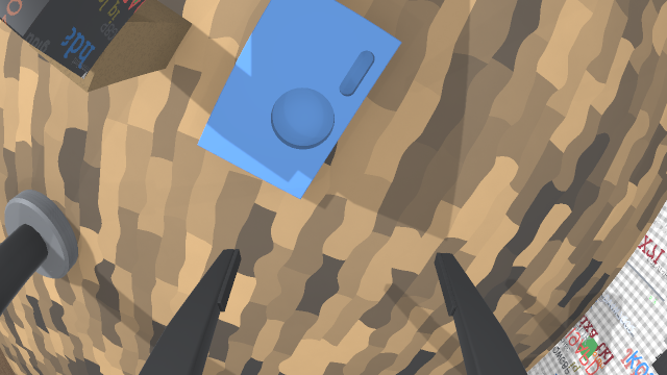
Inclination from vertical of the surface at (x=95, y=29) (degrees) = 0
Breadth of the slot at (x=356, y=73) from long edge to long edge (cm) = 0.9
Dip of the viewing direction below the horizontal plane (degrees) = 64
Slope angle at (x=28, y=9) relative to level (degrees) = 27
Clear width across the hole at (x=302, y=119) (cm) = 3.7
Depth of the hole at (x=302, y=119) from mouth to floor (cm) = 0.7
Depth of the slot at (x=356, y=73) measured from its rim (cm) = 0.6
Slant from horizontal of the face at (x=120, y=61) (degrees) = 90
